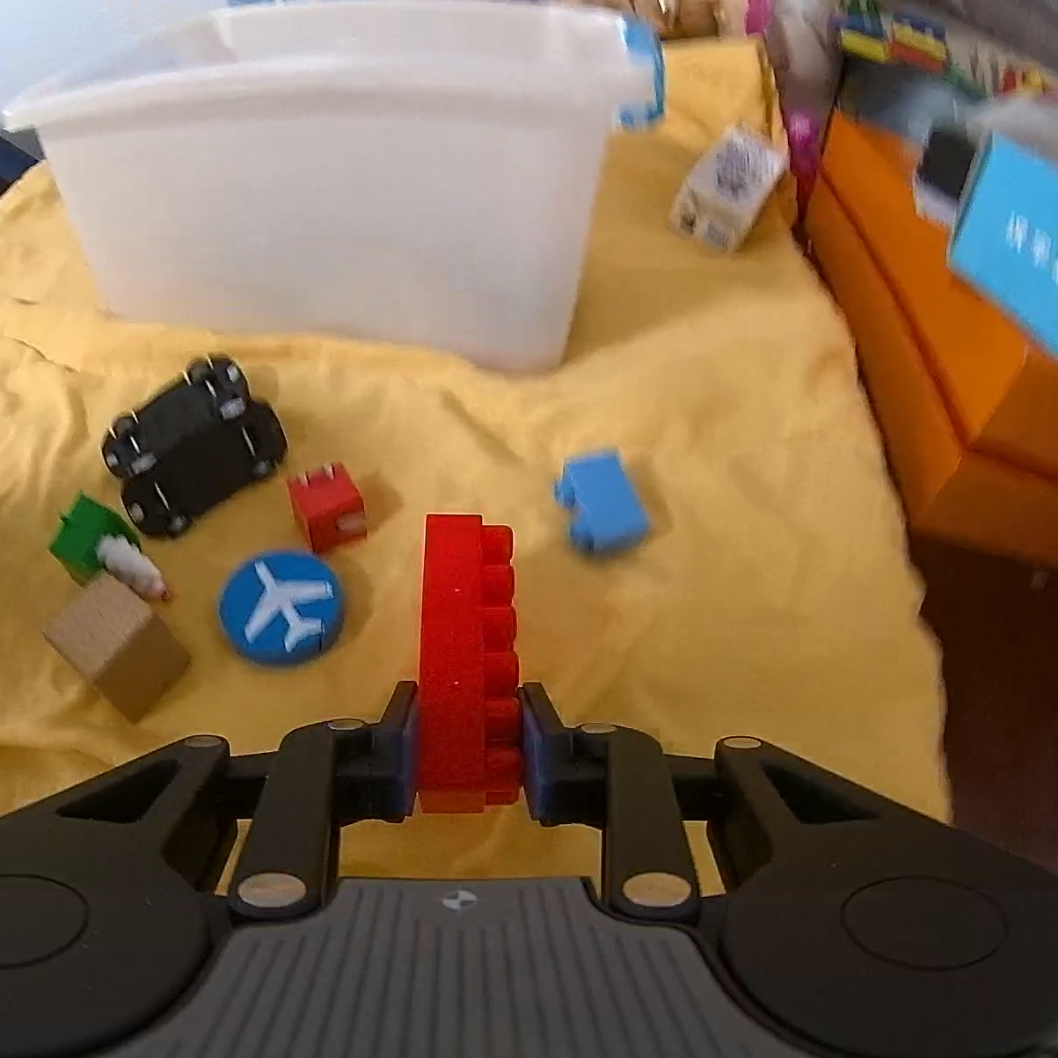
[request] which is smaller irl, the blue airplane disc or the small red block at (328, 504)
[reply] the small red block
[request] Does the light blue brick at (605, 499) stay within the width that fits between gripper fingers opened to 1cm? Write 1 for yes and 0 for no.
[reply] 0
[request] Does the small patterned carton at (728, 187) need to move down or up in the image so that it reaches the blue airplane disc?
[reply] down
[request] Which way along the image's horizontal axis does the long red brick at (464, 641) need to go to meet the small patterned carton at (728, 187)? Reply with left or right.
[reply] right
